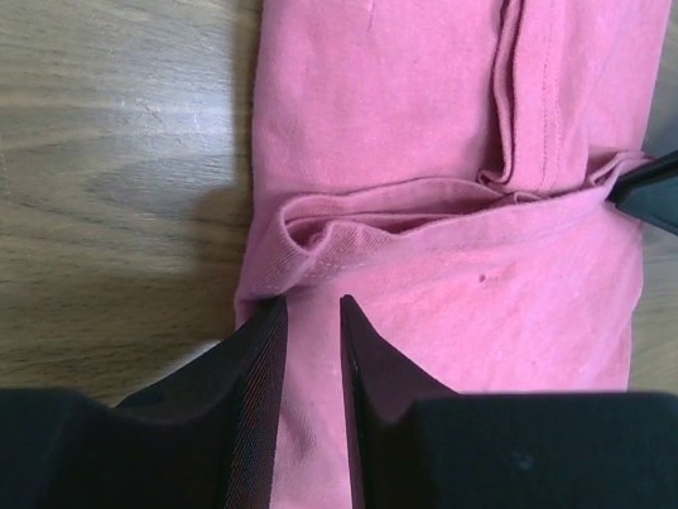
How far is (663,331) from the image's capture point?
39.6 cm

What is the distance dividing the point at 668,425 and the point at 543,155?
193mm

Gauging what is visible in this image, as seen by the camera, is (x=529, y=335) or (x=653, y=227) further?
(x=653, y=227)

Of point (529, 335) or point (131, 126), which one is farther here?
point (529, 335)

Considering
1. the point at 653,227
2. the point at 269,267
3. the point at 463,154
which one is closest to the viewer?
the point at 269,267

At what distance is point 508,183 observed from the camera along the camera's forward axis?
0.650 feet

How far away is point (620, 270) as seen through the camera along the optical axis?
11.52 inches

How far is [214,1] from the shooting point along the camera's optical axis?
121 millimetres

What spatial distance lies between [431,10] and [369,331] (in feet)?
0.365

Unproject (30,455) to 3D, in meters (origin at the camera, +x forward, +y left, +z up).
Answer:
(0.035, 0.022, -0.014)

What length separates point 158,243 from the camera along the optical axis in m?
0.129

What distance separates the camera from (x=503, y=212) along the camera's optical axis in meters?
0.194

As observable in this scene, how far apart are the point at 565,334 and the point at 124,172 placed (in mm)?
239

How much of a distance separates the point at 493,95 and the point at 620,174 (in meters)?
0.117

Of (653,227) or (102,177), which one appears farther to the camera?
(653,227)

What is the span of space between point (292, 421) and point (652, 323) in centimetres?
33.0

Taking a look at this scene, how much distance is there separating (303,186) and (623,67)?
19.5cm

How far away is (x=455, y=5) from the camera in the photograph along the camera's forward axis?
0.543 feet

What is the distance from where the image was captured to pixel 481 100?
0.613 ft

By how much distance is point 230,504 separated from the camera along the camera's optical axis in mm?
82

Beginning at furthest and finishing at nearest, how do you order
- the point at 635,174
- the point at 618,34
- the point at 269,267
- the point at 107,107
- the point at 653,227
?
the point at 653,227, the point at 635,174, the point at 618,34, the point at 269,267, the point at 107,107

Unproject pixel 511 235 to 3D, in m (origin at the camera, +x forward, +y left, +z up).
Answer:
(0.205, -0.071, 0.008)

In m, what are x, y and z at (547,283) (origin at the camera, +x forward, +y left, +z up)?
(0.246, -0.103, -0.014)
